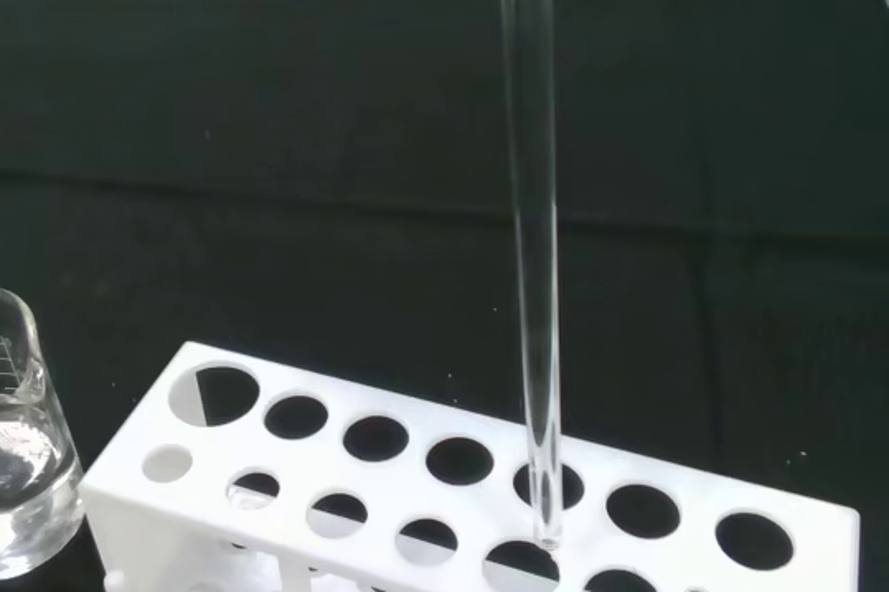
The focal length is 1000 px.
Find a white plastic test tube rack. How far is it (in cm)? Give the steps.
Location: (733, 586)
Edges: (88, 512), (853, 512)
Span in pixels = 853 - 88 = 765 px
True span ≈ 23.5 cm
Distance from the camera = focal length * true span / span in pixels = 1000 * 23.5 / 765 = 30.7 cm
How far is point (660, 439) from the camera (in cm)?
44.0
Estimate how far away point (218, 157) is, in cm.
62.8
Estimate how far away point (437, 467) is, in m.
0.35
